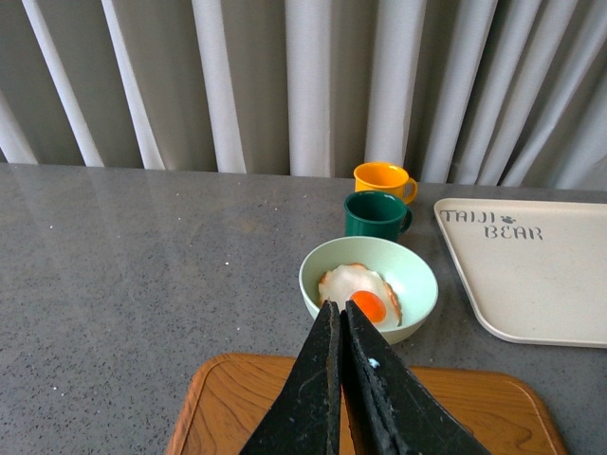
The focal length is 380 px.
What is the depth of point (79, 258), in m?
0.48
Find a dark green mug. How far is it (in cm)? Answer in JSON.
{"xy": [376, 213], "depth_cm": 48.8}
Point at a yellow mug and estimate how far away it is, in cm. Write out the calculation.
Location: (389, 177)
Edges: (353, 172), (416, 187)
Span in pixels = √((416 - 353)² + (187 - 172)²) = 65 px
Physical span ≈ 9.6 cm
Distance from the camera = focal length · physical span / span in pixels = 380 · 9.6 / 65 = 56.1 cm
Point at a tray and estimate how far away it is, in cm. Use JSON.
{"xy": [529, 258], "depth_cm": 47.7}
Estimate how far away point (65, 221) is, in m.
0.55
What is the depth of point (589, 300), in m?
0.42
